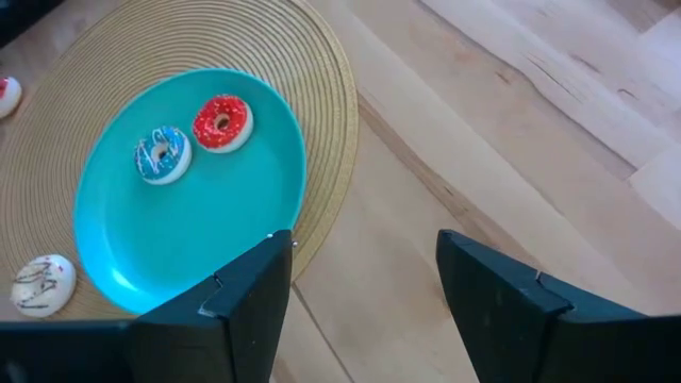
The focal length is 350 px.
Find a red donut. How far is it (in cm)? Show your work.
Location: (223, 122)
Edge pixels: (206, 148), (242, 100)
Apparent size = sqrt((242 - 206)^2 + (148 - 100)^2) = 60 px
True size ≈ 4.8 cm
Distance = focal length * true size / apparent size = 350 * 4.8 / 60 = 28.0 cm
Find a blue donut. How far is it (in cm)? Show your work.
Location: (164, 148)
Edge pixels: (137, 168), (188, 143)
Apparent size = sqrt((188 - 137)^2 + (168 - 143)^2) = 57 px
True size ≈ 4.7 cm
Distance = focal length * true size / apparent size = 350 * 4.7 / 57 = 28.9 cm
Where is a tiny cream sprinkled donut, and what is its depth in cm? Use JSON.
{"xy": [44, 286], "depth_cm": 27.2}
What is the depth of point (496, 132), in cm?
24.6
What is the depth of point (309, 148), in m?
0.273
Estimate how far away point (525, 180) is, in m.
0.232
